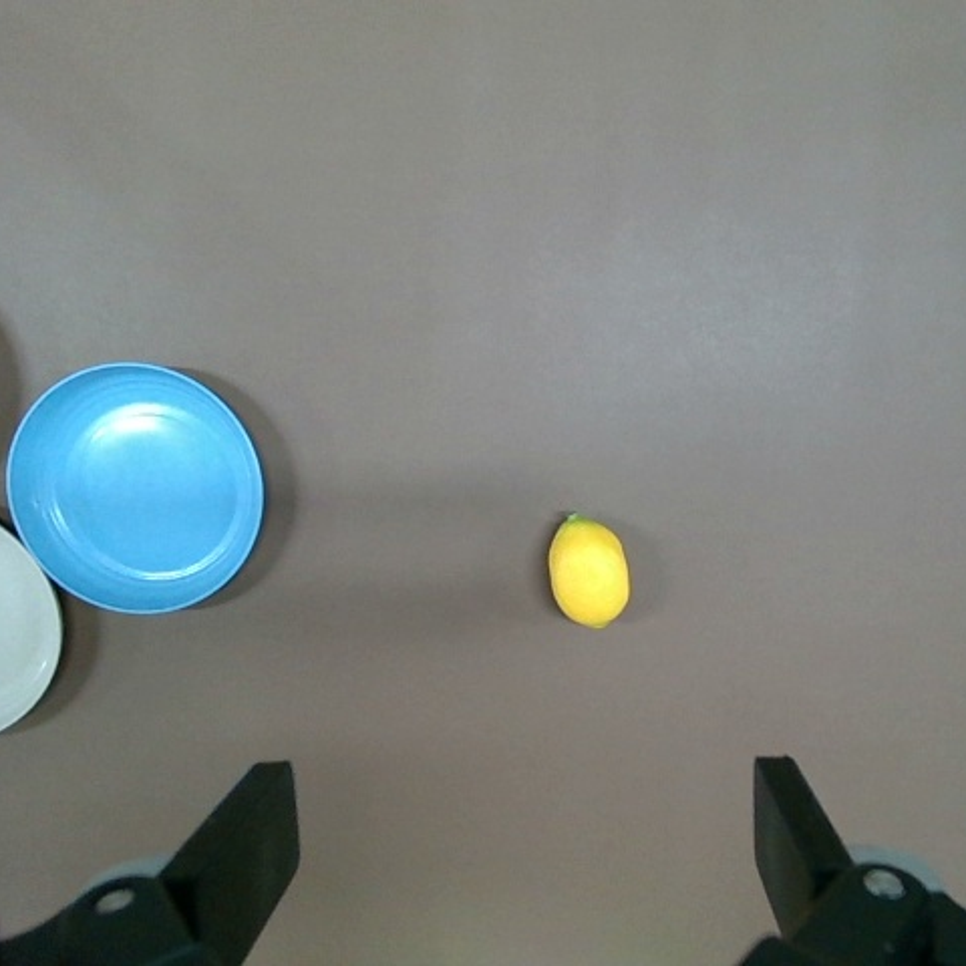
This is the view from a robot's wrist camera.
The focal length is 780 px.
Estimate the lemon's real width, not how big it looks in the image. (Unit: centimeters) Answer: approx. 6.2 cm
Find the real distance, not the image one, between the blue plate at (x=135, y=488) and the lemon at (x=588, y=572). (Unit: centimeters) Answer: approx. 37.0 cm
Please report the distance between the lens and the blue plate. (Unit: centimeters) Answer: approx. 61.9 cm
How far into the scene is the lemon, counting from the camera in centimeters? Answer: approx. 57.5 cm
